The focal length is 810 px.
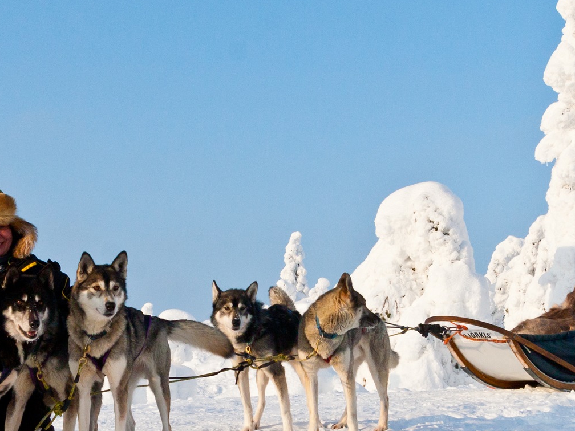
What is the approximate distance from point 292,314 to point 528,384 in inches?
179

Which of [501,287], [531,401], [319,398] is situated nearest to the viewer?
[531,401]

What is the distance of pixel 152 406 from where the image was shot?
10.3 metres

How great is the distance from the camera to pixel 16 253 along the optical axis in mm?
5553

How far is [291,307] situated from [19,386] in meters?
3.38

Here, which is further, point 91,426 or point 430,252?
point 430,252

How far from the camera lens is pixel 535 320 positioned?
1126 centimetres

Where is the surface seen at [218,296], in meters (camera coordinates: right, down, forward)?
(-0.63, 0.73, 7.27)

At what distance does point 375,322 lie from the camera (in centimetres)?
715

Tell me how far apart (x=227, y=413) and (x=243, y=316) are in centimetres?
242

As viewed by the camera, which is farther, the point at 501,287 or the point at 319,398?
the point at 501,287

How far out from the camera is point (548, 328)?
1092 centimetres

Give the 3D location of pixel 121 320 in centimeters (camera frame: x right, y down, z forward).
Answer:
(-106, 67, 510)

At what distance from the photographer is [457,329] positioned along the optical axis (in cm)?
960

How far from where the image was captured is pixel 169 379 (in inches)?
226

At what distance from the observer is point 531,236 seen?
79.3 feet

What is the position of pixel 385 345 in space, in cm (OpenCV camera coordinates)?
(89, 118, 744)

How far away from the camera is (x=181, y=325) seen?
227 inches

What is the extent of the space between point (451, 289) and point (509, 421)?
1096 cm

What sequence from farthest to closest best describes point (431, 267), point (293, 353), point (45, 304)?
point (431, 267) > point (293, 353) > point (45, 304)

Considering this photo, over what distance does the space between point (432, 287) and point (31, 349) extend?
1470cm

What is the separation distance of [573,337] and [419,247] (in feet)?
30.2
